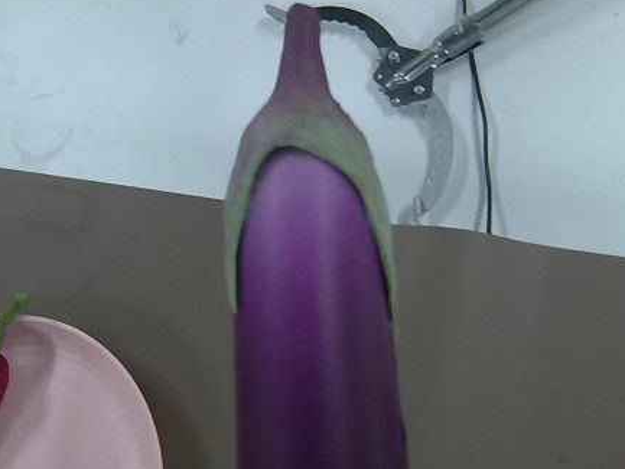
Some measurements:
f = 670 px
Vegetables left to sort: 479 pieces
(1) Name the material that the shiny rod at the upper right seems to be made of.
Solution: Metal
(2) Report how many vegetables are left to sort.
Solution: 479 pieces
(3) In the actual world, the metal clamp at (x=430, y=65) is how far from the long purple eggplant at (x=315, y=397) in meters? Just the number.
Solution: 0.465
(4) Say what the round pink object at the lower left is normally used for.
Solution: It is a plate, normally used for holding or serving food.
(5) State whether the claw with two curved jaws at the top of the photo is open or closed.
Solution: The claw is open, with its curved jaws spread apart.
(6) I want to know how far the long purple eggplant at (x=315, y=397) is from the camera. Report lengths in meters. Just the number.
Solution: 0.109
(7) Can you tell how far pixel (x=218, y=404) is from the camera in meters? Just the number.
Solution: 0.391
